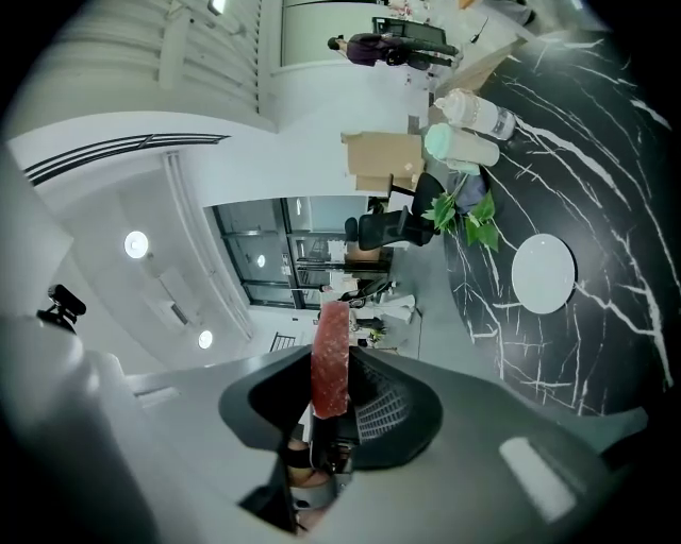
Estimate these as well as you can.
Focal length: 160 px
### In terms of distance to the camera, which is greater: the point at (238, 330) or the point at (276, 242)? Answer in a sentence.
That's the point at (238, 330).

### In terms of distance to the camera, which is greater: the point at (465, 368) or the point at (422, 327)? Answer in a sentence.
That's the point at (422, 327).

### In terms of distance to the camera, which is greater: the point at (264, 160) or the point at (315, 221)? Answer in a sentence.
That's the point at (315, 221).

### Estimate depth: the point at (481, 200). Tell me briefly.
0.32 m, roughly.

